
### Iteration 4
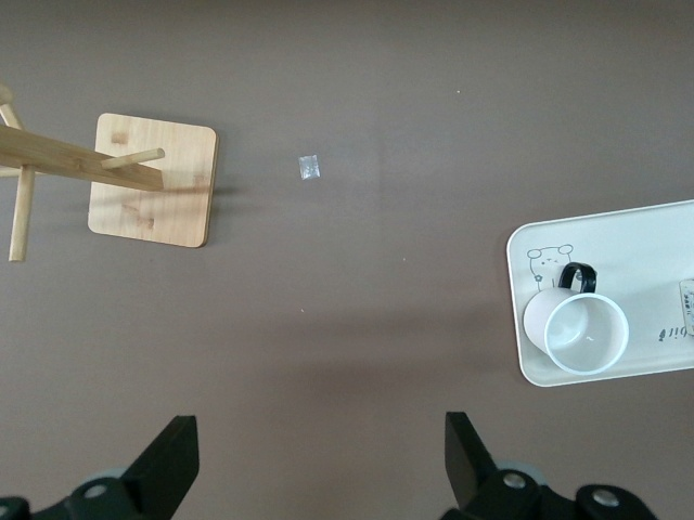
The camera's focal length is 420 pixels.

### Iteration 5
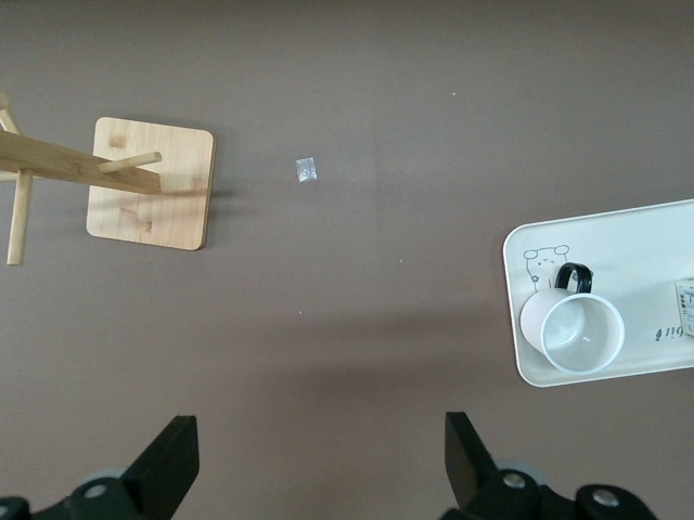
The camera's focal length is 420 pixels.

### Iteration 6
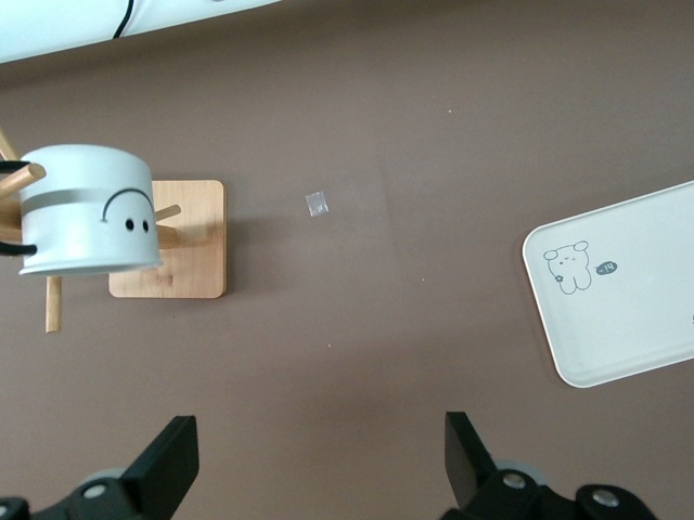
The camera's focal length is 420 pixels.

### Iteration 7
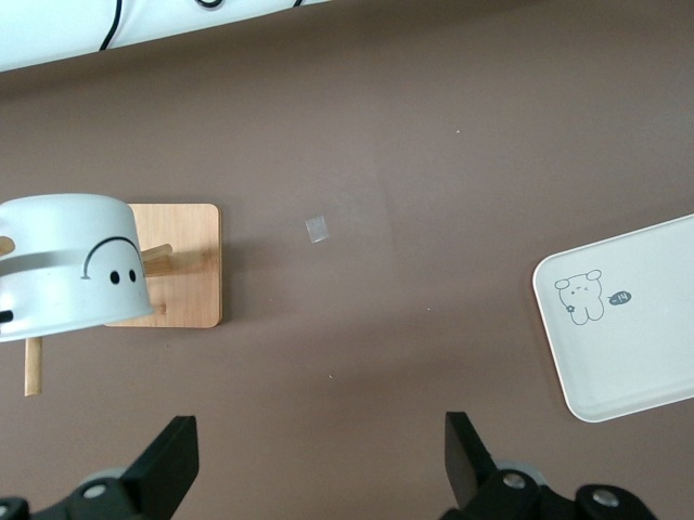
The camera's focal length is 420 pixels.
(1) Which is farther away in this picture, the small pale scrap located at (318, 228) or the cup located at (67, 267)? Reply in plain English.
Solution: The small pale scrap sits farther back.
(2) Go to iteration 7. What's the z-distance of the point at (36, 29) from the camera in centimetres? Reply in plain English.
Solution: Depth: 55.2 cm.
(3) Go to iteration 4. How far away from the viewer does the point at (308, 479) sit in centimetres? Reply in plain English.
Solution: About 58.1 cm from the camera.
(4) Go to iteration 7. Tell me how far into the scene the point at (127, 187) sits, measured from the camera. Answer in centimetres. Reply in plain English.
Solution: Roughly 54.9 cm from the viewpoint.
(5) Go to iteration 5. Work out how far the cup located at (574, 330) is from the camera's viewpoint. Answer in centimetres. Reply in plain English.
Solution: That's 55.7 cm.
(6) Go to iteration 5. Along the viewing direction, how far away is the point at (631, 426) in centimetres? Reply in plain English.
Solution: 56.3 cm or so.
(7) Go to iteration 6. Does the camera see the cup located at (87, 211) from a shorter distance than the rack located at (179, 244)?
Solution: Yes.
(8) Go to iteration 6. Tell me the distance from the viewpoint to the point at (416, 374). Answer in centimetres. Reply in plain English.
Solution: About 55.8 cm.
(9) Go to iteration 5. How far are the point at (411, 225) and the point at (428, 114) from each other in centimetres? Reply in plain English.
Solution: Approximately 14.7 cm.
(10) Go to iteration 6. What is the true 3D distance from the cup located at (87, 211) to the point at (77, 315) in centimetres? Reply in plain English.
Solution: Roughly 37.4 cm.
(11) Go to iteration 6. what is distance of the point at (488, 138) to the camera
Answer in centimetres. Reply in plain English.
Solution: Roughly 55.7 cm from the viewpoint.
